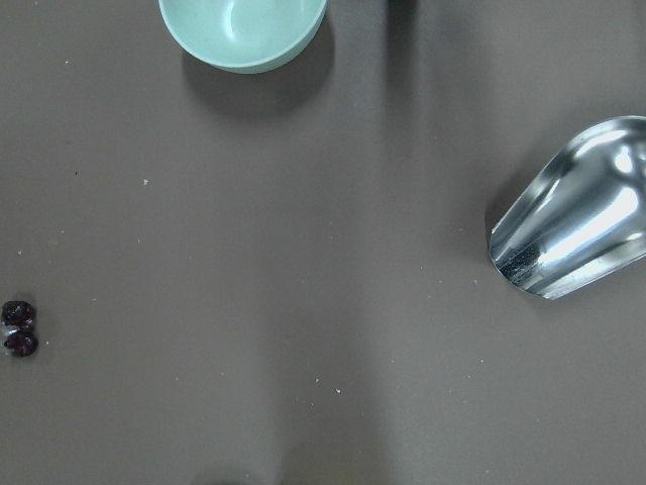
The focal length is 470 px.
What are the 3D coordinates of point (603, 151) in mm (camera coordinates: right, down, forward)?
(202, -65, 337)

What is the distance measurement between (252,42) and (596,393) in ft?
1.291

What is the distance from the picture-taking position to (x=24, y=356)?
0.417 metres

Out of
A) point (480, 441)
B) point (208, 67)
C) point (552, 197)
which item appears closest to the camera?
point (552, 197)

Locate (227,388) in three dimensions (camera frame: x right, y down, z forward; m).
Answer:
(-0.082, 0.126, 0.398)

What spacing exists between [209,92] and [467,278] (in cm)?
27.0

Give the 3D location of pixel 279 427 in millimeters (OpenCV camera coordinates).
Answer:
(-38, 156, 390)

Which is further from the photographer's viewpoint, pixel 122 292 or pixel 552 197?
pixel 122 292

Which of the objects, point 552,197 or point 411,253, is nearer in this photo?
point 552,197

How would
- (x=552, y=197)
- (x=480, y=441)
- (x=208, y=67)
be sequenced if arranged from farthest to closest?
(x=208, y=67) > (x=480, y=441) > (x=552, y=197)

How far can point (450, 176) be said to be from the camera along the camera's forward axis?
37.7cm

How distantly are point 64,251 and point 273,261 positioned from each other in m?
0.194

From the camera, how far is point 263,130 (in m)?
0.400

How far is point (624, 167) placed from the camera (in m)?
0.335

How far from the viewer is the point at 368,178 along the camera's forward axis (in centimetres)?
38.6

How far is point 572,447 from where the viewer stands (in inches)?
14.10

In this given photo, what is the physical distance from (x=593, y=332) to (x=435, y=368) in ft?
0.402

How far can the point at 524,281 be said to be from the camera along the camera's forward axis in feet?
1.162

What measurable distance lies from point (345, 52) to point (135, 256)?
0.253m

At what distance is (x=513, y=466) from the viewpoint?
36.4cm

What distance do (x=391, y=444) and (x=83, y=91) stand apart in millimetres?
409

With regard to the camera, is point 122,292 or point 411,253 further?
point 122,292

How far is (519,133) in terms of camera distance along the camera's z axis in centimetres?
37.0
